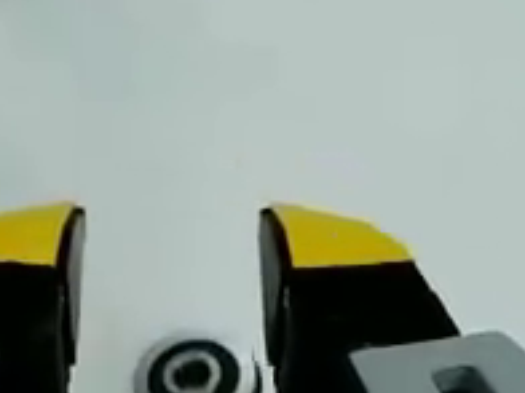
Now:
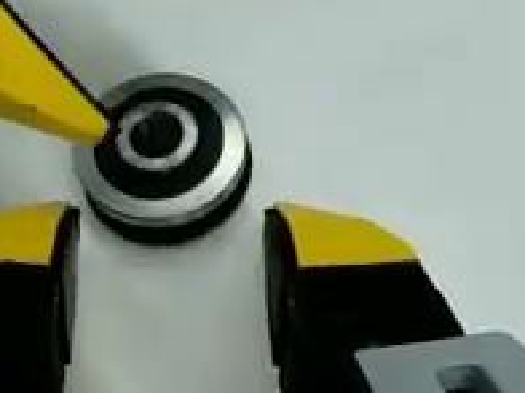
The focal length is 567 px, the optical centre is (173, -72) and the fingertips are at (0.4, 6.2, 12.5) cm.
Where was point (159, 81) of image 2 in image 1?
[193, 335]
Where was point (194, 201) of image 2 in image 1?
out of view
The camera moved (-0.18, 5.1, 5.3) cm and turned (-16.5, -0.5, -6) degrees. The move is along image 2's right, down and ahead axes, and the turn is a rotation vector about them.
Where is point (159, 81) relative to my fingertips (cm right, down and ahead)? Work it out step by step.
Same point in image 1: (193, 335)
Lens distortion: too large to triangulate
Estimated depth ~ 14.0 cm
Right of the camera = (x - centre x) * depth / focal length = (159 - 173) * 14.0 / 567 = -0.3 cm
Down from the camera = (y - centre y) * depth / focal length = (81 - (-72)) * 14.0 / 567 = 3.8 cm
Offset = (right, down, depth) - fingertips = (-0.3, 3.8, 14.0) - (0.4, 6.2, 12.5) = (-0.7, -2.4, 1.5) cm
Would the fingertips close on that exact spot? no
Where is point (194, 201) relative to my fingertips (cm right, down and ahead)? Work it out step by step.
Same point in image 1: out of view, so can't triangulate
Estimated depth ~ 11.4 cm
Right of the camera ~ 0.5 cm
Down from the camera ~ 6.0 cm
Offset = (right, down, depth) - fingertips = (0.5, 6.0, 11.4) - (0.4, 6.2, 12.5) = (0.1, -0.2, -1.1) cm
Would the fingertips close on that exact spot? yes
